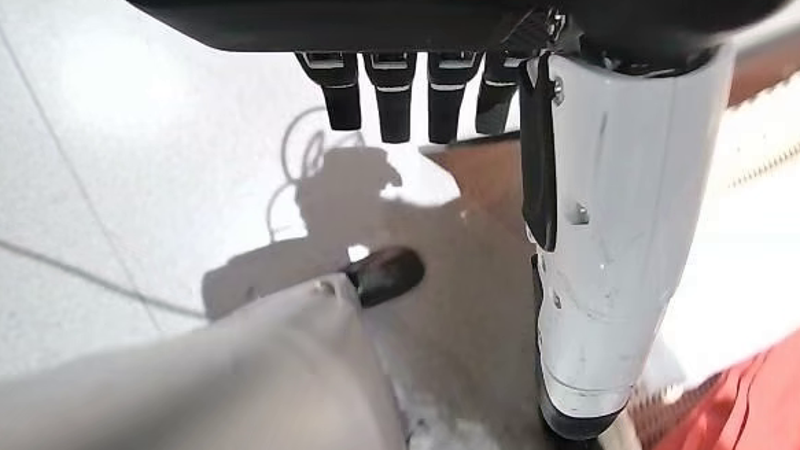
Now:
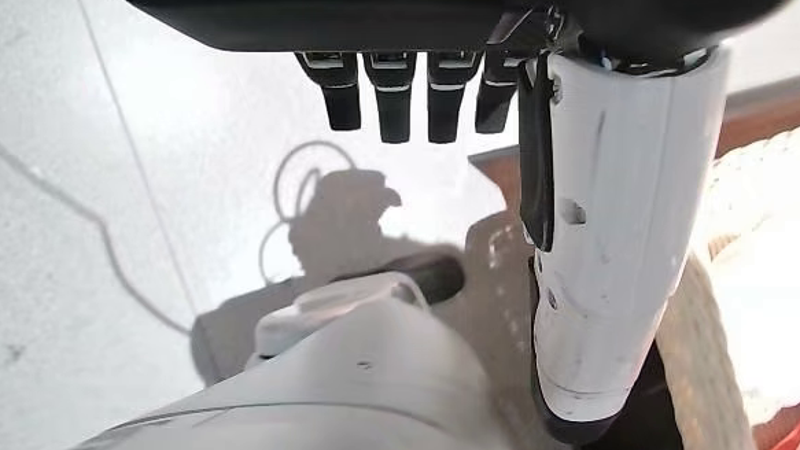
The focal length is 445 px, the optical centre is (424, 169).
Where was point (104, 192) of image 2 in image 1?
[55, 226]
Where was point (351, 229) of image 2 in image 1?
[310, 234]
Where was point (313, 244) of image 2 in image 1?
[273, 253]
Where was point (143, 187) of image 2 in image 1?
[94, 216]
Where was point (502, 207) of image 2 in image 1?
[457, 197]
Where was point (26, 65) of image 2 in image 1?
out of view
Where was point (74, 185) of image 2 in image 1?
[23, 222]
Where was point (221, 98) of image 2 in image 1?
[162, 117]
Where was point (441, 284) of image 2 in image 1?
[402, 277]
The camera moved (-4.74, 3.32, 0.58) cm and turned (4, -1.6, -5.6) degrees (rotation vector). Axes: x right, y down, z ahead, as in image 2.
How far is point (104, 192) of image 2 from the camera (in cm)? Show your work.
In image 1: (55, 226)
Lens distortion: small
Without the rotation = (55, 226) rotated by (-4, 1.6, 5.6) degrees = (67, 221)
Disparity in x = 67 - 104 = -37 px
Pixels from centre = 67 - 424 = -357 px
Depth = (focal length * move right - pixels from centre * move ahead) / disparity = (445 * (-4.74) - (-357) * 0.58) / (-37) = (-2109.3 - (-207.06)) / (-37) = -1902.24 / (-37) = 51.4 cm
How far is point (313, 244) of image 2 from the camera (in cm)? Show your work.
In image 1: (273, 253)
Lens distortion: small
Without the rotation = (273, 253) rotated by (-4, 1.6, 5.6) degrees = (276, 270)
Disparity in x = 276 - 313 = -37 px
Pixels from centre = 276 - 424 = -148 px
Depth = (focal length * move right - pixels from centre * move ahead) / disparity = (445 * (-4.74) - (-148) * 0.58) / (-37) = (-2109.3 - (-85.84)) / (-37) = -2023.46 / (-37) = 54.7 cm
